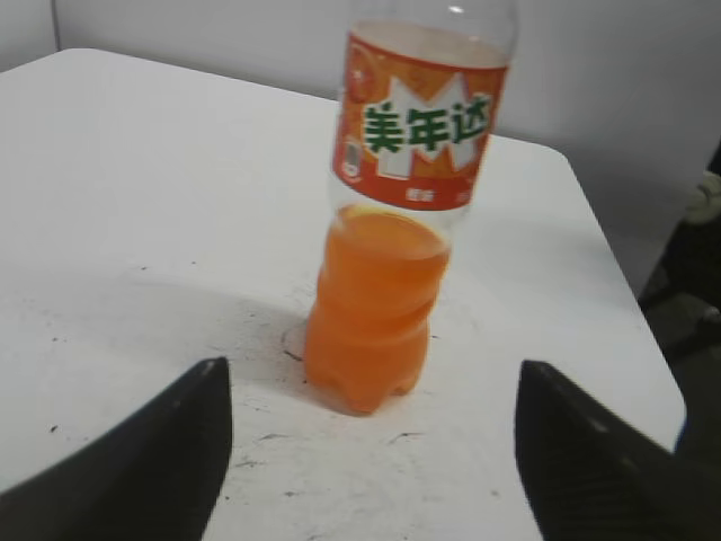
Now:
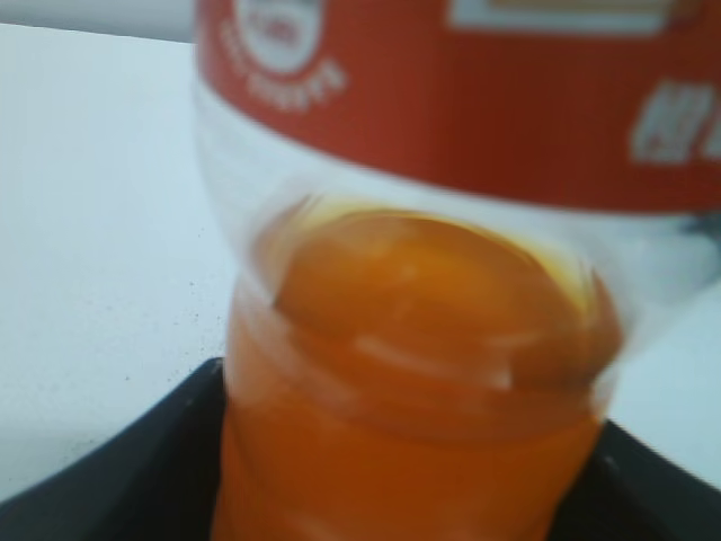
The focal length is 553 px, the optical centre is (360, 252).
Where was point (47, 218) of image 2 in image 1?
[220, 200]
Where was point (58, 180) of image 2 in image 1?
[224, 181]
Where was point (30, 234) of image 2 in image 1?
[213, 208]
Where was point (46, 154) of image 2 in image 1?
[217, 164]
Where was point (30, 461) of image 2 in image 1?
[223, 303]
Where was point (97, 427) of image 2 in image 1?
[250, 296]
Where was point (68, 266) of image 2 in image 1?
[232, 226]
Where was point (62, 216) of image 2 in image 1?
[228, 201]
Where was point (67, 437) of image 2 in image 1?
[237, 297]
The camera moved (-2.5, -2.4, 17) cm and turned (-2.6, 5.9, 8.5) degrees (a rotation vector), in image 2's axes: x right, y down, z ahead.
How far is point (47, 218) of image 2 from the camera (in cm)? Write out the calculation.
Same point in image 1: (220, 200)
Lens distortion: small
With the camera's turn undone = (220, 200) rotated by (2.6, -5.9, -8.5) degrees = (149, 199)
Disparity in x = 149 - 47 = 102 px
Pixels from centre = 149 - 360 = -211 px
Depth = (focal length × move right - pixels from centre × move ahead) / disparity = (553 × (-2.5) - (-211) × 17) / 102 = (-1382.5 - (-3587)) / 102 = 2204.5 / 102 = 21.6 cm
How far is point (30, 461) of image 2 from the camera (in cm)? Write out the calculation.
Same point in image 1: (223, 303)
Lens distortion: small
With the camera's turn undone = (223, 303) rotated by (2.6, -5.9, -8.5) degrees = (169, 304)
Disparity in y = 304 - 461 = -157 px
Pixels from centre = 304 - 252 = 52 px
Depth = (focal length × move down - pixels from centre × move ahead) / disparity = (553 × (-2.4) - 52 × 17) / (-157) = (-1327.2 - 884) / (-157) = -2211.2 / (-157) = 14.1 cm
